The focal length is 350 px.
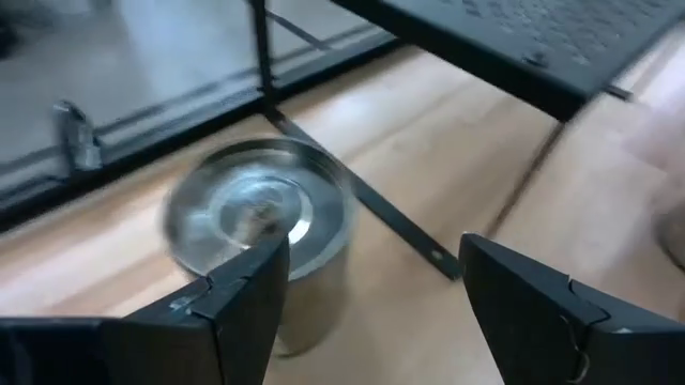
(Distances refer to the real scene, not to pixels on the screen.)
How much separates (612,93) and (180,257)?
433 mm

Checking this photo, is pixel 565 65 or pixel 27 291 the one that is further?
pixel 27 291

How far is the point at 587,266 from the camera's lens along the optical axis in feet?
0.746

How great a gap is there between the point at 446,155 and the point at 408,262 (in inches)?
4.34

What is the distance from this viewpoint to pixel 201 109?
29.8 cm

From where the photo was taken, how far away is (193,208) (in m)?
0.138

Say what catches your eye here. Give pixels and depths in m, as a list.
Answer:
- silver tin [258,218]: 0.136 m

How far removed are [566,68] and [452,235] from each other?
0.138 meters

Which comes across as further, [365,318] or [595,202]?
[595,202]

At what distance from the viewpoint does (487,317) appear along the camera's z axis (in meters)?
0.090

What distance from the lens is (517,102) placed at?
34.3 cm

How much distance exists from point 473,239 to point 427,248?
133 millimetres

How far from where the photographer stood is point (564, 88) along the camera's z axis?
0.116 meters

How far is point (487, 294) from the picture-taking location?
0.090 meters

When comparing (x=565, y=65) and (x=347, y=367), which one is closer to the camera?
(x=565, y=65)

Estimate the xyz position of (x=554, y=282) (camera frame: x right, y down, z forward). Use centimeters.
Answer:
(4.4, 1.8, 7.2)

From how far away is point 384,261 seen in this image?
0.223m

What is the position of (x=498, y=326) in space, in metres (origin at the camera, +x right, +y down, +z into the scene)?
(0.038, 0.033, 0.085)
